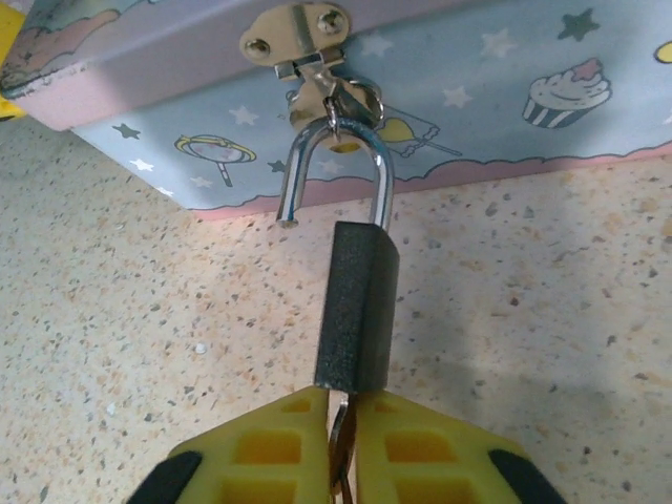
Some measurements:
lateral and vertical end effector move to the padlock seen at <358, 317>:
2 mm right; 29 mm up
